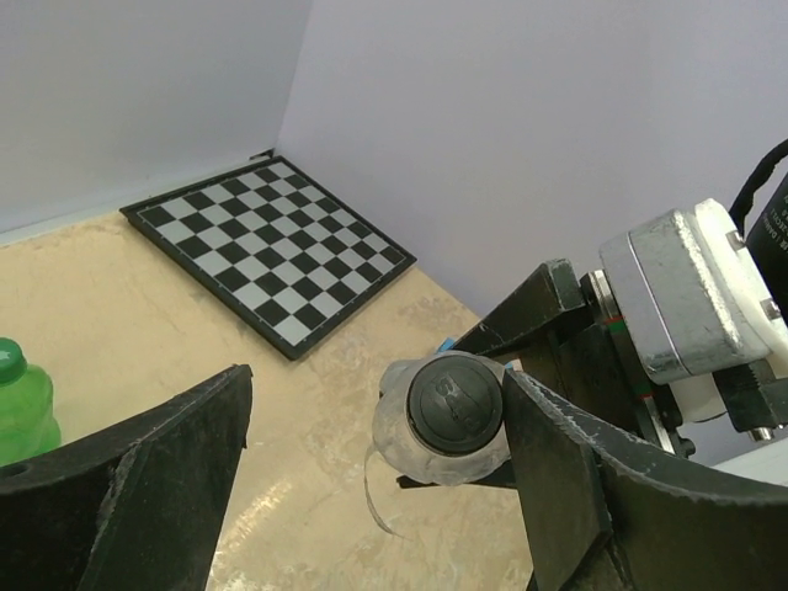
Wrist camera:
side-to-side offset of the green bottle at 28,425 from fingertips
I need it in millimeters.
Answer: 268 mm left, approximately.
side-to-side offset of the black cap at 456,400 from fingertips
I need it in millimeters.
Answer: 24 mm right, approximately.
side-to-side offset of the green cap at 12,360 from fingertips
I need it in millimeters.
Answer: 255 mm left, approximately.
